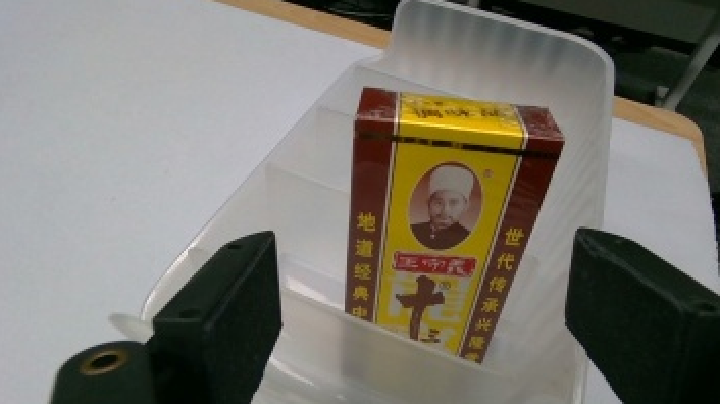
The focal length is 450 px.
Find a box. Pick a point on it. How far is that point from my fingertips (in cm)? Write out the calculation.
Where the fingertips would meet: pixel (421, 252), depth: about 11.2 cm
Box: pixel (455, 158), depth: about 13.0 cm
Ahead = object depth - fingertip depth = 13.0 - 11.2 = 1.8 cm
Right of the fingertips: about 1.1 cm
Down from the fingertips: about -2.6 cm
Distance = sqrt(ahead^2 + right^2 + down^2) = sqrt(1.8^2 + 1.1^2 + (-2.6)^2) = 3.3 cm
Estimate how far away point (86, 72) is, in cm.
33.5
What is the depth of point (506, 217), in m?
0.141
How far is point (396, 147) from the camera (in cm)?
12.8
